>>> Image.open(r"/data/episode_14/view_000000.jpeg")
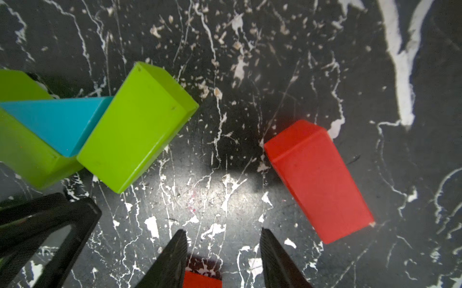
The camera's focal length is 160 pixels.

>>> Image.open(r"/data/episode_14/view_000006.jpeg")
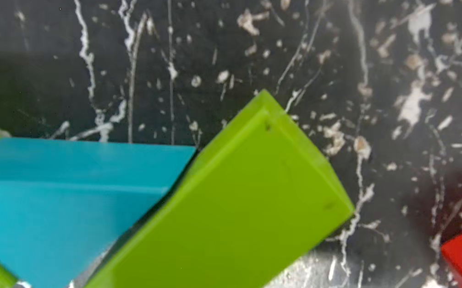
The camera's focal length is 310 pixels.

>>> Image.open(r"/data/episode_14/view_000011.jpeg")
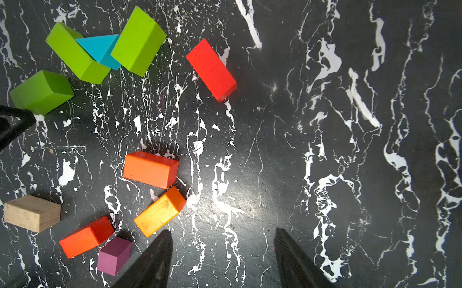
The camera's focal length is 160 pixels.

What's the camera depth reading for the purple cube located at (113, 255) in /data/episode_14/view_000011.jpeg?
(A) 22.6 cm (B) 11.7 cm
(A) 22.6 cm

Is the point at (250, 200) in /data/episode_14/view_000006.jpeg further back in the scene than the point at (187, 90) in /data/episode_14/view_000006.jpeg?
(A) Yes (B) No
(B) No

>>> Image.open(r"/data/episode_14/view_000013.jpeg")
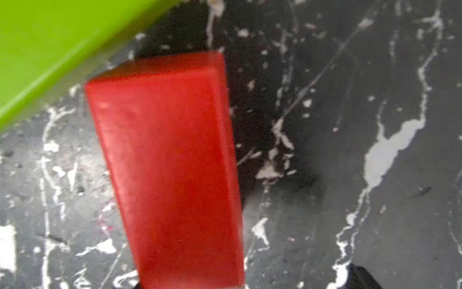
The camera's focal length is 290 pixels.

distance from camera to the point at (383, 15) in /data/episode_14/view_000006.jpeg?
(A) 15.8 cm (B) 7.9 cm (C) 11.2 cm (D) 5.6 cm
(B) 7.9 cm

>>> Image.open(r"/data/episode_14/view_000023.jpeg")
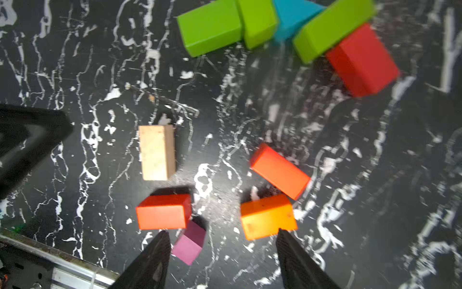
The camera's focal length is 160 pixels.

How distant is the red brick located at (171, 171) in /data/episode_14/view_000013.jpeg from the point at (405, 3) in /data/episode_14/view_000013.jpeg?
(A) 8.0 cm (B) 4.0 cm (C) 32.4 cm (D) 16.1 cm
(A) 8.0 cm

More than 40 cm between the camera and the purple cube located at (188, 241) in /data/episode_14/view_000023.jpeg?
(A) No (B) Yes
(A) No

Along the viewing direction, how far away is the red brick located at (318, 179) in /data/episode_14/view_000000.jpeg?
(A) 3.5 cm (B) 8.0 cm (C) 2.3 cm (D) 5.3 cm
(B) 8.0 cm

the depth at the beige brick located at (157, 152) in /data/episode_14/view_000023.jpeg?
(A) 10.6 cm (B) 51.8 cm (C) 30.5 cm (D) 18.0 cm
(D) 18.0 cm

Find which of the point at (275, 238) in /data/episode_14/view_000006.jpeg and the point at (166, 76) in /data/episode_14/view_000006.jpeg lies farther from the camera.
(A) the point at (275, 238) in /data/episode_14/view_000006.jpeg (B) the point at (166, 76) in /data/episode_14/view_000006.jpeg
(B) the point at (166, 76) in /data/episode_14/view_000006.jpeg

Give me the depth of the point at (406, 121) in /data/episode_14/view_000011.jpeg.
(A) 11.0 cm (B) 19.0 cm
(B) 19.0 cm

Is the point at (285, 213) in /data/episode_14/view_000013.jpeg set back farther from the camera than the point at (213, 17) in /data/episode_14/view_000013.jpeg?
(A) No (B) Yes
(B) Yes

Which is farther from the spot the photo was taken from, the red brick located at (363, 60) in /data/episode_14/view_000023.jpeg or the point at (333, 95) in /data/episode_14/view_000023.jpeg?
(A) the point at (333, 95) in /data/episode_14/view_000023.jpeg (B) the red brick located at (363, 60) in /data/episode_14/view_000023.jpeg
(A) the point at (333, 95) in /data/episode_14/view_000023.jpeg

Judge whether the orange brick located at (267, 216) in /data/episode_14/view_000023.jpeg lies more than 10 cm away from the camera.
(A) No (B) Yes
(B) Yes

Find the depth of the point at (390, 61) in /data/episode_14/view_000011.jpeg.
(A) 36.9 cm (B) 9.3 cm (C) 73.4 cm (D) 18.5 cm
(D) 18.5 cm

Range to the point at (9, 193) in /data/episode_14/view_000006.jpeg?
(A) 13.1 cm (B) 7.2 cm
(B) 7.2 cm

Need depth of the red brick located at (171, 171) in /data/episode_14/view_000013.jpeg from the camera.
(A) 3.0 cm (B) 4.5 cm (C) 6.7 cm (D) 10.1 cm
(C) 6.7 cm

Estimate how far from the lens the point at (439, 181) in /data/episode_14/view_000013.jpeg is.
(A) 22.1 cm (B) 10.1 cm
(B) 10.1 cm

